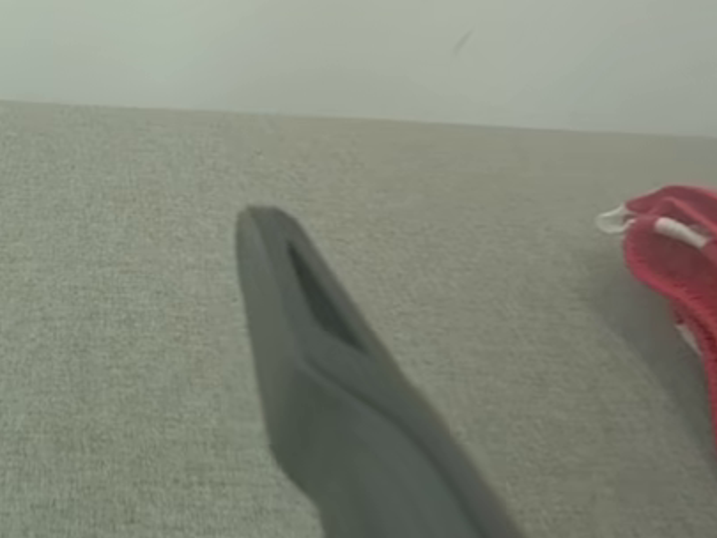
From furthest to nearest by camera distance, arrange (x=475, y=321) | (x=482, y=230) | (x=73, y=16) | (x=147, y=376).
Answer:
(x=73, y=16)
(x=482, y=230)
(x=475, y=321)
(x=147, y=376)

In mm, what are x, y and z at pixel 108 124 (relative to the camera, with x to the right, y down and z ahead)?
(-121, -73, 420)

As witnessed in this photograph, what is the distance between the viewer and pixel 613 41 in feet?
2.313

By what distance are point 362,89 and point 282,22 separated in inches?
3.22

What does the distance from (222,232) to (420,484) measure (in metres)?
0.281

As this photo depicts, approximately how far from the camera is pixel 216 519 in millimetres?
239

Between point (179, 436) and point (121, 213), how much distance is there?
0.411ft

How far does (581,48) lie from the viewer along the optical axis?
2.300ft

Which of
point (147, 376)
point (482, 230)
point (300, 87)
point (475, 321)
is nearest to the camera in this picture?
point (147, 376)

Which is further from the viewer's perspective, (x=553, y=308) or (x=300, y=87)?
(x=300, y=87)

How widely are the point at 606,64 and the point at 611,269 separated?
368 millimetres

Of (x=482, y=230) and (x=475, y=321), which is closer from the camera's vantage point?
(x=475, y=321)

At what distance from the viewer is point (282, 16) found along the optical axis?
2.045ft

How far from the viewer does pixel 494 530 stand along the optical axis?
76 millimetres

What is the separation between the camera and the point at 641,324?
359mm

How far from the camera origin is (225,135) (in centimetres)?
43.4

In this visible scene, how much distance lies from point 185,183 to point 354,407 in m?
0.309

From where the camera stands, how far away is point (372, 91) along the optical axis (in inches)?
26.53

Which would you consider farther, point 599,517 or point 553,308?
point 553,308

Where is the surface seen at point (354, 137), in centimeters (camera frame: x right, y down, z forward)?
(-0.2, -6.8, 46.6)

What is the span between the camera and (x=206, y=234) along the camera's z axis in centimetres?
34.8

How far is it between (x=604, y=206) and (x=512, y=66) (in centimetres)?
27.6

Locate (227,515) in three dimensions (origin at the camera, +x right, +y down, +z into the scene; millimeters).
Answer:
(-35, 68, 241)
